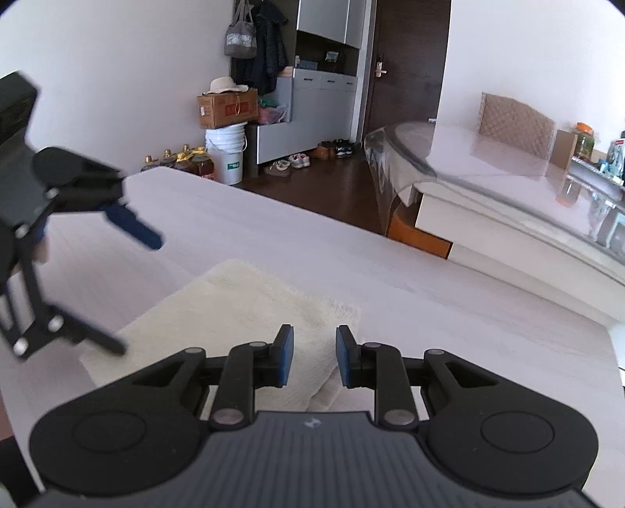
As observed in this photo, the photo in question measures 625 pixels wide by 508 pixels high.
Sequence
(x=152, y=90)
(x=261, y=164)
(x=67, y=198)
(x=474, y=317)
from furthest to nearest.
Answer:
(x=261, y=164), (x=152, y=90), (x=474, y=317), (x=67, y=198)

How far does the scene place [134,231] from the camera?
0.196 metres

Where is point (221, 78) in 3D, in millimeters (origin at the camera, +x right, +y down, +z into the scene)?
(-646, -1318, 1666)

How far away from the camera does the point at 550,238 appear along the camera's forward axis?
21.2 cm

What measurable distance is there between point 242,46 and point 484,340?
7.638 feet

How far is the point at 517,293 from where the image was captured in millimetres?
261

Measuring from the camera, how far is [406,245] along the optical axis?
322 millimetres

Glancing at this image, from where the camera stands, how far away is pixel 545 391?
0.160 m

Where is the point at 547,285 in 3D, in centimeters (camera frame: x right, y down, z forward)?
(25.9, 2.2, 24.3)

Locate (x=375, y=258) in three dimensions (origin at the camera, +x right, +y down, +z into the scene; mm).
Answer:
(64, -7, 295)

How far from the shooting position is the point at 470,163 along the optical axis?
332mm

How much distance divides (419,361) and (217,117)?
1.985 metres

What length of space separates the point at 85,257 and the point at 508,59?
6.081ft

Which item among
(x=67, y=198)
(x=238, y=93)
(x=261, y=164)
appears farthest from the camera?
(x=261, y=164)

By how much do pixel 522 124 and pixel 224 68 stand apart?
201.1 centimetres

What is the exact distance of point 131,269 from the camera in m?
0.246

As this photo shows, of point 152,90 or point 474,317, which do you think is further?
point 152,90

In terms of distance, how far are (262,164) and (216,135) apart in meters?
0.521

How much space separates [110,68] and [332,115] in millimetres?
2161

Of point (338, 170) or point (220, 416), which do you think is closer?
point (220, 416)

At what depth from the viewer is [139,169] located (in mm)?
1573

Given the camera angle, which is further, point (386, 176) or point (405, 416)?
point (386, 176)

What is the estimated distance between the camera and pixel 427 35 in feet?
7.230
